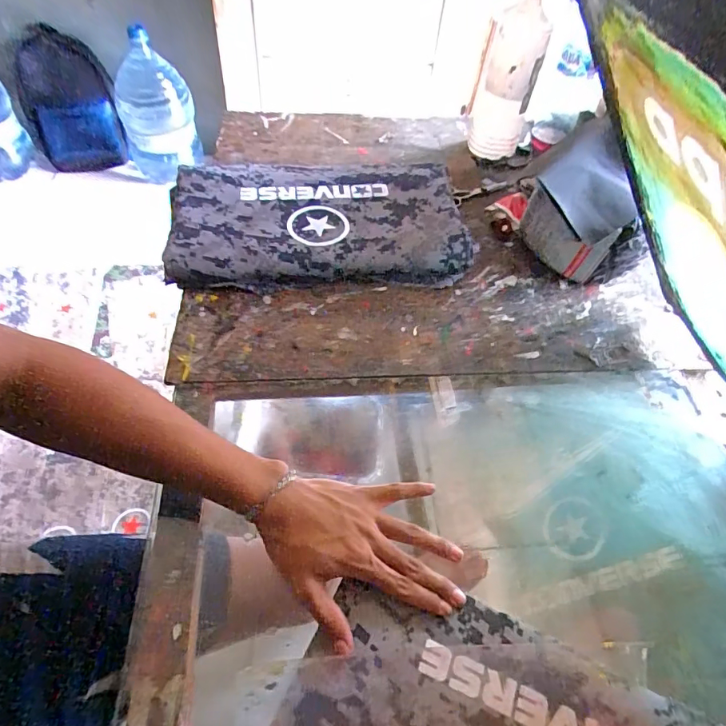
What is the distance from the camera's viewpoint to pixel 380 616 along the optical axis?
374 millimetres

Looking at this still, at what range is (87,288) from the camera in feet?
4.572

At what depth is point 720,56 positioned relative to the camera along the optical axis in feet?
0.640

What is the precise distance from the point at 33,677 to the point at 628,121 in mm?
646

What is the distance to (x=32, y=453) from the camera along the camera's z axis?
3.500 ft

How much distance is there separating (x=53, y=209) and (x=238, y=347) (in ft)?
5.232

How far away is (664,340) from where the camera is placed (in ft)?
1.911

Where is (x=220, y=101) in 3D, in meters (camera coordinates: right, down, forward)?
(-0.516, -0.944, 1.709)

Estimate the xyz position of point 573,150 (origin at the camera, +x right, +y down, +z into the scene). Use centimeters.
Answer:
(25.7, -25.9, 57.6)

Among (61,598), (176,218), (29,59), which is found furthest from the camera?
(29,59)

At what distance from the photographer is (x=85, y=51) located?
1426mm

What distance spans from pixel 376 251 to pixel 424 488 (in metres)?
0.295

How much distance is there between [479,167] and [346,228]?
31.7cm

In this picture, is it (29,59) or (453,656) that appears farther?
(29,59)

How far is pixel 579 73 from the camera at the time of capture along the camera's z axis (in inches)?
29.75

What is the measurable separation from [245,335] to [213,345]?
0.121 feet

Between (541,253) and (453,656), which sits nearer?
(453,656)

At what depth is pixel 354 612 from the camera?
373mm

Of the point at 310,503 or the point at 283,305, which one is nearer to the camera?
the point at 310,503

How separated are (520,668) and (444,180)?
22.69 inches

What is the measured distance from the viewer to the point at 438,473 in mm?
1144

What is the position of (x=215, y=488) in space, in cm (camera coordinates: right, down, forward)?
(-11.7, 9.9, 37.6)

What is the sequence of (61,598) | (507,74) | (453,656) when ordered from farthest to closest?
(507,74), (61,598), (453,656)
